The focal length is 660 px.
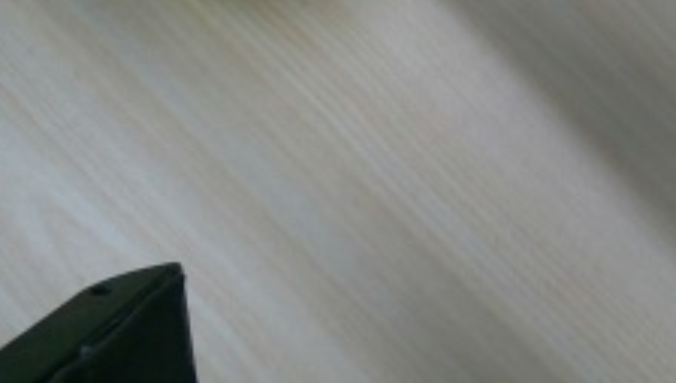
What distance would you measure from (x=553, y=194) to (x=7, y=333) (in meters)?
0.151

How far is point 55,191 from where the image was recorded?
194 mm

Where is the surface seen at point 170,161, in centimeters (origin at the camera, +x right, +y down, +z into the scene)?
(-4.4, -0.8, 19.1)

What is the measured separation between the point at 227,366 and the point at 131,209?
50 mm

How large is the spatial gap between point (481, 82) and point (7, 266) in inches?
5.42

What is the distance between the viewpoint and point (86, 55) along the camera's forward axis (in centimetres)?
20.0

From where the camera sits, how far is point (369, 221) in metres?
0.179

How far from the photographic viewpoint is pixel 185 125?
19.2 cm

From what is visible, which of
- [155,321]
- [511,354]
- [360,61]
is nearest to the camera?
[155,321]

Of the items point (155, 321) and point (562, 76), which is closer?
point (155, 321)

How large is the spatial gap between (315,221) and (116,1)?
0.085 metres

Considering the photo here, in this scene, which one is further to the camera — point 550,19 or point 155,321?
point 550,19

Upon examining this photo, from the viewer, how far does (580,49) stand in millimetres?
178

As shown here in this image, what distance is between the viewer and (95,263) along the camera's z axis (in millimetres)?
189

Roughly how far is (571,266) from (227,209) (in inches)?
3.71

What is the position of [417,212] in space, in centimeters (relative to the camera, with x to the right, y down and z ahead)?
(2.2, 0.6, 17.7)

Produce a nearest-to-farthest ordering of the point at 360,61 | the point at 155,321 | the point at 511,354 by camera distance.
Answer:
the point at 155,321 < the point at 511,354 < the point at 360,61

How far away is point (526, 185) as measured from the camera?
17.4cm

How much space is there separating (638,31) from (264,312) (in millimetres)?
129

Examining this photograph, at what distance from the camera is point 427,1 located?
0.188m

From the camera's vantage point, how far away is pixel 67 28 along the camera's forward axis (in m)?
0.203

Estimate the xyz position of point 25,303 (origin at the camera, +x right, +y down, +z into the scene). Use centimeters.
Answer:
(-8.2, 3.0, 19.0)
